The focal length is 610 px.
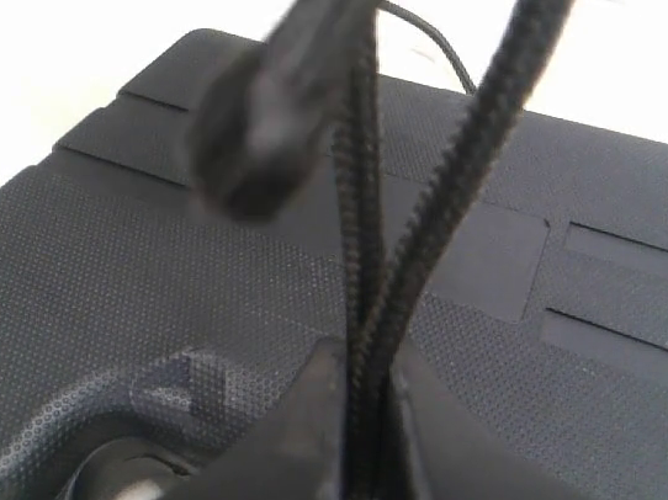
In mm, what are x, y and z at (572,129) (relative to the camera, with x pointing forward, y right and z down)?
(228, 90, -45)

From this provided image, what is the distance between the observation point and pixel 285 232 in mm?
195

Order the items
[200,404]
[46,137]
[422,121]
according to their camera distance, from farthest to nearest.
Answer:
1. [46,137]
2. [422,121]
3. [200,404]

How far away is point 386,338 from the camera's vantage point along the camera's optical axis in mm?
98

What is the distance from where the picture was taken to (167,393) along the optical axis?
0.162 meters

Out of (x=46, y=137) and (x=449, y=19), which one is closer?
(x=46, y=137)

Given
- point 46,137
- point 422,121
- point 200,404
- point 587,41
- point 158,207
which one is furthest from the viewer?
point 587,41

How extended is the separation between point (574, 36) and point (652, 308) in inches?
10.60

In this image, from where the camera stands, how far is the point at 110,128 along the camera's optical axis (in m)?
0.227

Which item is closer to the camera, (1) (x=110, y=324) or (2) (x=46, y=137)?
(1) (x=110, y=324)

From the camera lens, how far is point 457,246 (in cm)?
19.0

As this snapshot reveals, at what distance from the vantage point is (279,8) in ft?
1.329

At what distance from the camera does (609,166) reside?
215 mm

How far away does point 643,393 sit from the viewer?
16.0 cm

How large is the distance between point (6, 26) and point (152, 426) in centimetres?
32.7

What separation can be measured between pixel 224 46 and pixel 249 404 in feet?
0.551

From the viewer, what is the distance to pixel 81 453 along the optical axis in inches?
6.34

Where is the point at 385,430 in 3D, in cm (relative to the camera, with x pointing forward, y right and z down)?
(9.8, 0.8, 2.9)

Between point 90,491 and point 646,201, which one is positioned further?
point 646,201

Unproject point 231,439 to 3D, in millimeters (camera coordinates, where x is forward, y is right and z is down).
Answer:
(157, -26, 48)

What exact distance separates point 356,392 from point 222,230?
0.103m

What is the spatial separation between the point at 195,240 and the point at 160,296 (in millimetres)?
22

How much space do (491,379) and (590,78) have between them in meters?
0.263
